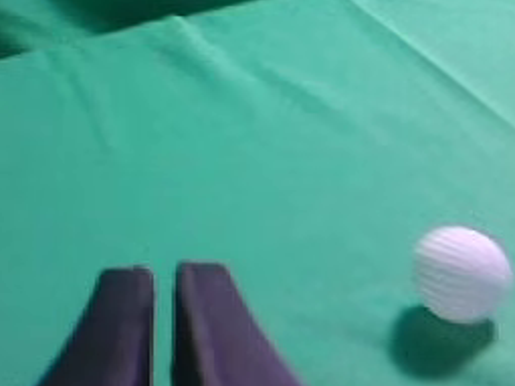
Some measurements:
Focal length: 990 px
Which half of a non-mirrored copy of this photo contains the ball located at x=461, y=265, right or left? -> Right.
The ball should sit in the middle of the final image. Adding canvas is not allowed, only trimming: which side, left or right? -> Left.
